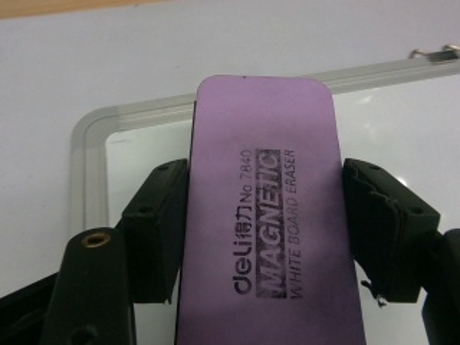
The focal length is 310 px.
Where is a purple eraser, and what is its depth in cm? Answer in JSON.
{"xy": [270, 291], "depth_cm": 7.7}
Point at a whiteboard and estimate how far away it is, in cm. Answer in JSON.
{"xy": [446, 130], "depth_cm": 17.1}
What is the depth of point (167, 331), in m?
0.122
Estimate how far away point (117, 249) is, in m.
0.063
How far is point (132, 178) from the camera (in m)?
0.155
